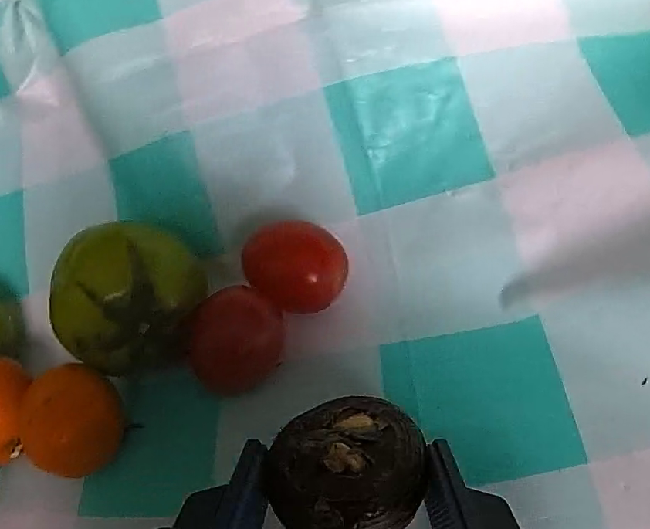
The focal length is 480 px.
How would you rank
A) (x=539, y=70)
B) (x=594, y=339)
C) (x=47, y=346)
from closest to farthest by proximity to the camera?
(x=594, y=339)
(x=539, y=70)
(x=47, y=346)

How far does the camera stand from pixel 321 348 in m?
0.17

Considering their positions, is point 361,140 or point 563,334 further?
point 361,140

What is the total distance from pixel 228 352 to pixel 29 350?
0.409 ft

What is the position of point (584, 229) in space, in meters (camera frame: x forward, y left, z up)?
(0.150, -0.091, 0.015)

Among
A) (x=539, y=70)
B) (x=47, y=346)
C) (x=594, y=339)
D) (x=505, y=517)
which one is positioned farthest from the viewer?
(x=47, y=346)

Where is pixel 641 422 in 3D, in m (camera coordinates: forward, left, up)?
(0.112, -0.094, -0.043)

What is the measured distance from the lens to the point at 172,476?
0.468 feet

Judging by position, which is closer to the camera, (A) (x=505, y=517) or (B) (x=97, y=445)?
(A) (x=505, y=517)

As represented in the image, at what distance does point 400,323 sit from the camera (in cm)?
16.6

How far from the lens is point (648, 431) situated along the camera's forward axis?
4.31 inches

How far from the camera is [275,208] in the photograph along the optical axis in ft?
0.64

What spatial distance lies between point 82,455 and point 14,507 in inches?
2.27

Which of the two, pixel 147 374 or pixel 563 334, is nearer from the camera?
pixel 563 334

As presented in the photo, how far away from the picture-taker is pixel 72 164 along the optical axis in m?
0.21

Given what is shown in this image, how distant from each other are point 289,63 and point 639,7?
0.538 ft

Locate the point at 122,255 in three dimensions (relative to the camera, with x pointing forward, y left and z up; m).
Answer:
(0.151, 0.068, 0.005)

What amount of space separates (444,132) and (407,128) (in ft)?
0.05

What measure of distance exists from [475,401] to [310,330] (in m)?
0.07

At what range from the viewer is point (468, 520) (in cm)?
8.0

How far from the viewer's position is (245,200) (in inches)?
7.69

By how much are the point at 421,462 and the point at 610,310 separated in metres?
0.08

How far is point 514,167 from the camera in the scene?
17.3cm
